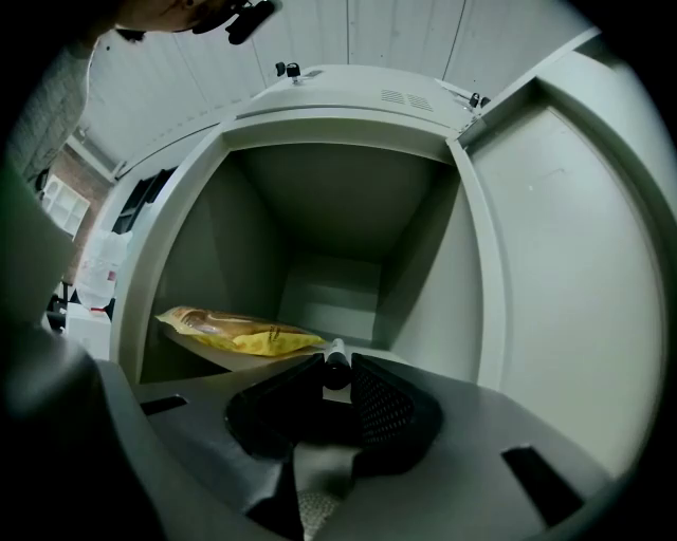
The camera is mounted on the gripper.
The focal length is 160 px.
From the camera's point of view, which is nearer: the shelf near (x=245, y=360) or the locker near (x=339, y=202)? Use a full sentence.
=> Of the two, the shelf near (x=245, y=360) and the locker near (x=339, y=202), the one nearest the camera is the shelf.
